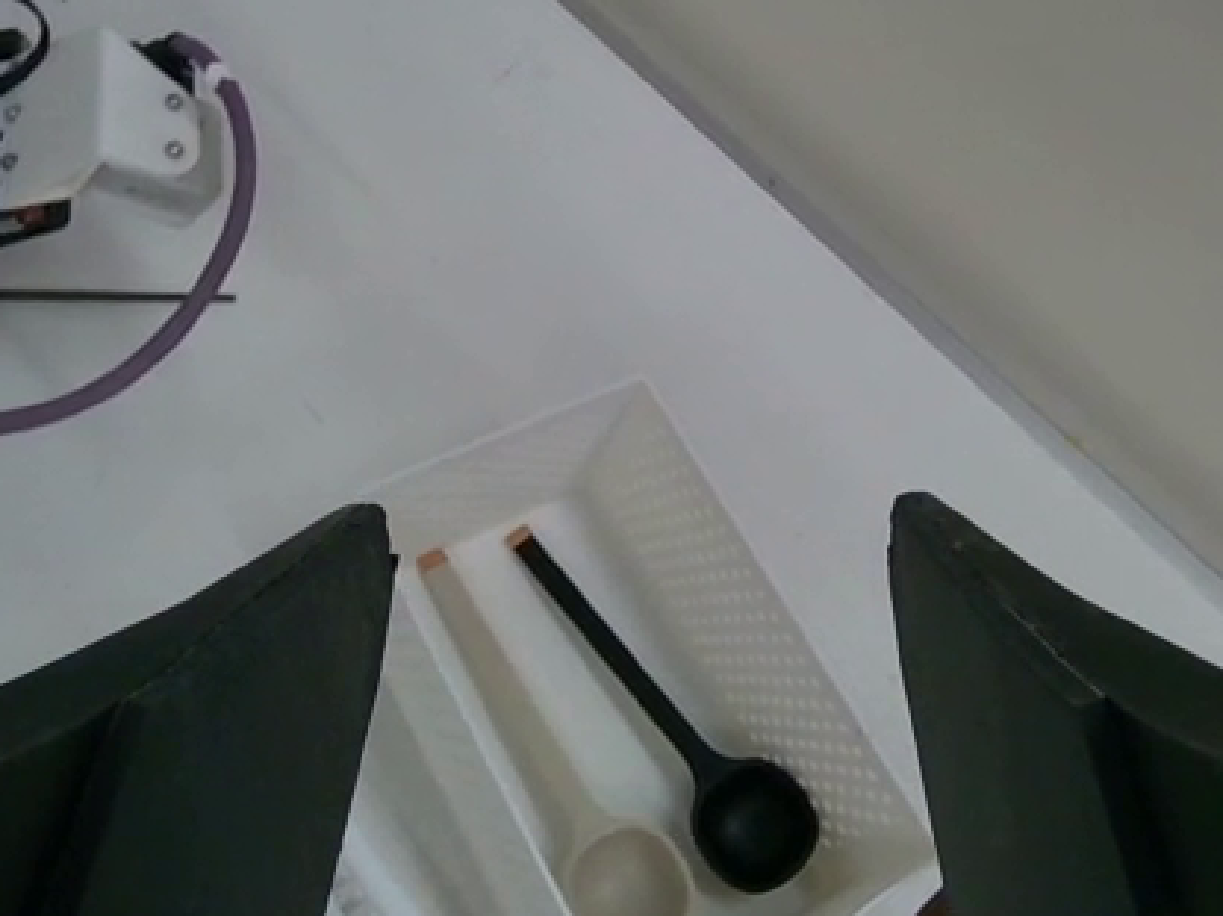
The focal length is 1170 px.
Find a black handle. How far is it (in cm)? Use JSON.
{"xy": [540, 564], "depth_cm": 48.6}
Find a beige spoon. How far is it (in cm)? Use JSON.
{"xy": [626, 879], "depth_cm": 43.6}
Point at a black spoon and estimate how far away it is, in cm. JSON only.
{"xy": [750, 820], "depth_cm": 43.9}
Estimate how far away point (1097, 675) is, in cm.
8.6
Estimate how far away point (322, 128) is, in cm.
58.4
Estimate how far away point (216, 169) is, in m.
0.400
